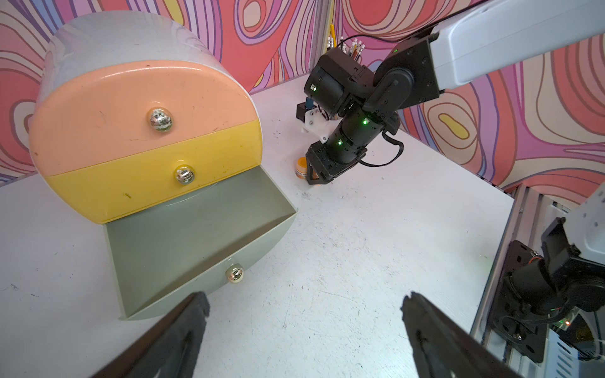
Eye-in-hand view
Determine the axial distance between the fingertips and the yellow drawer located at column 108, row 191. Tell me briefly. About 5.6 inches along the axis.
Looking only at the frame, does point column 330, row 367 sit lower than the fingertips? Yep.
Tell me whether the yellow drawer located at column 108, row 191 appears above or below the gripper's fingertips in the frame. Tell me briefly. In the frame, the yellow drawer located at column 108, row 191 is above the gripper's fingertips.
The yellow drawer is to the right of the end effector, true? Nope
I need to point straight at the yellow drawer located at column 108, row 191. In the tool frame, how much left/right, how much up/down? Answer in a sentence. It's 8.5 inches left and 0.9 inches down.
